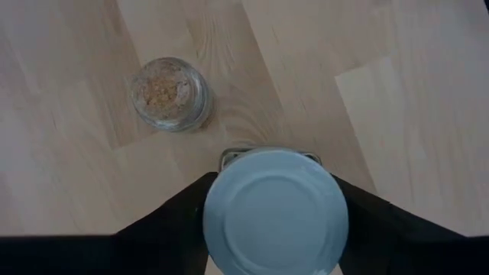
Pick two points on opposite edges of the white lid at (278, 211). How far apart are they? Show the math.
True size ≈ 4.4 cm
Opposite edges: (203, 211), (348, 211)
Size in pixels = 348 - 203 = 145 px
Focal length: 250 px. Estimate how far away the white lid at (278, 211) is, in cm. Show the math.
Depth = focal length × true size / size in pixels = 250 × 4.4 / 145 = 7.6 cm
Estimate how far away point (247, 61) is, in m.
0.178
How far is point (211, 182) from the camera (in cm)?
9.2
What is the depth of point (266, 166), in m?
0.074
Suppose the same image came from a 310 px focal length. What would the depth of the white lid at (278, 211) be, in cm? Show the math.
Depth = focal length × true size / size in pixels = 310 × 4.4 / 145 = 9.4 cm
